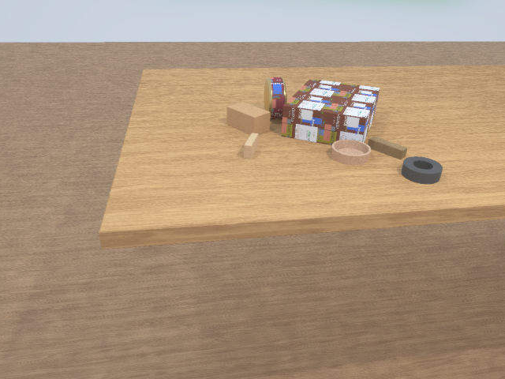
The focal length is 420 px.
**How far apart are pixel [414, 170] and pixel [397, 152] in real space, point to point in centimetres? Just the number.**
8.3

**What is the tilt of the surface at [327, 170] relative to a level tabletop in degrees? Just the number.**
0

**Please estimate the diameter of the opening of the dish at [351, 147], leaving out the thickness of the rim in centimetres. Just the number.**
6.1

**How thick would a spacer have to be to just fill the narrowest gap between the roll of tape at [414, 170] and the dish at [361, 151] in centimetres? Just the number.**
5.8

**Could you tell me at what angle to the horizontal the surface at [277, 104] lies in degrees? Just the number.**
88

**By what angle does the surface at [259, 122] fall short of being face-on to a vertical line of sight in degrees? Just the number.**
90

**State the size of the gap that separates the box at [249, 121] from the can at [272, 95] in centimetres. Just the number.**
2.1

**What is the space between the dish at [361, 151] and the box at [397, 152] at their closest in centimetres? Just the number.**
2.4

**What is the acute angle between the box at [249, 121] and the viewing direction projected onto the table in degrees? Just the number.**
45

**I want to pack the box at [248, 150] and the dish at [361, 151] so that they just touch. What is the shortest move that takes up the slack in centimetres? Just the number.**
13.3

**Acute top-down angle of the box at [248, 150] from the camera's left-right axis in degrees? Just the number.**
76

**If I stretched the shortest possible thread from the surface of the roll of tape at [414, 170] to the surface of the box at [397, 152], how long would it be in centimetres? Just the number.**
2.6

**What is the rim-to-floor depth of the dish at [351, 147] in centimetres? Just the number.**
1.5

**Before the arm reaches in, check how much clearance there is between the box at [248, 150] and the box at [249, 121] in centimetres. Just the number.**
4.2

